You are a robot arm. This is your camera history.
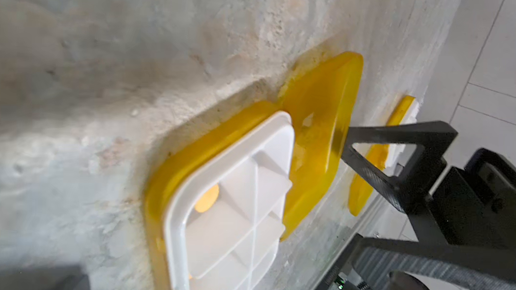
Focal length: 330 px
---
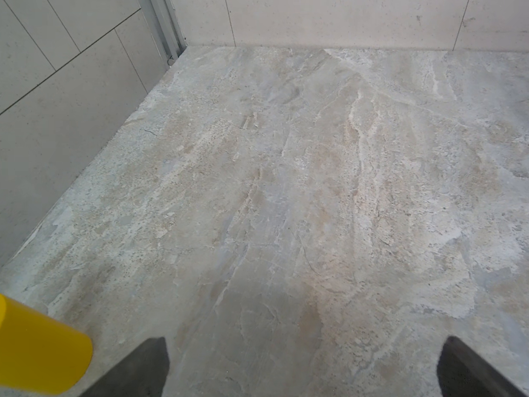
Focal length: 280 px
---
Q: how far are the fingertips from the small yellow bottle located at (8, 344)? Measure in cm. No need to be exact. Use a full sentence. The Euclidean distance from the gripper fingertips to the small yellow bottle located at (8, 344) is 13 cm.
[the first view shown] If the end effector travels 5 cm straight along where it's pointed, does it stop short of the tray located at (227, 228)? no
